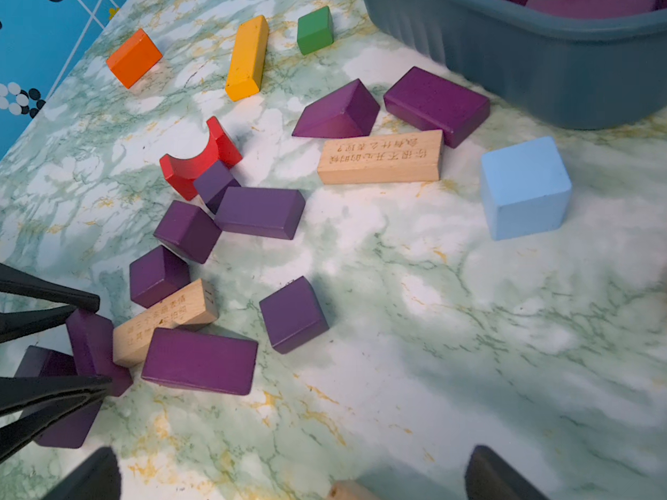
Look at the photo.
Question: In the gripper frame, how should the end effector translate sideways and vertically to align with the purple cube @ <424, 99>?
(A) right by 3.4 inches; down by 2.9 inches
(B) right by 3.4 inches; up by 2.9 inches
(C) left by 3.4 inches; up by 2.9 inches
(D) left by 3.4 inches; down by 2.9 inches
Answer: (B) right by 3.4 inches; up by 2.9 inches

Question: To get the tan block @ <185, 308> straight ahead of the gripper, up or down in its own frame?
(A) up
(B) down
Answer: (B) down

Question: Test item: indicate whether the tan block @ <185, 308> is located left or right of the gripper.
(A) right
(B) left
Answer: (B) left

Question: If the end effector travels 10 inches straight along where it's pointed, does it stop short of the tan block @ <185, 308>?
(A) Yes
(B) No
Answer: (B) No

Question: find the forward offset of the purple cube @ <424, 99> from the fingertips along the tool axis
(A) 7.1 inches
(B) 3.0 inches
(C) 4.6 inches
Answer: (A) 7.1 inches

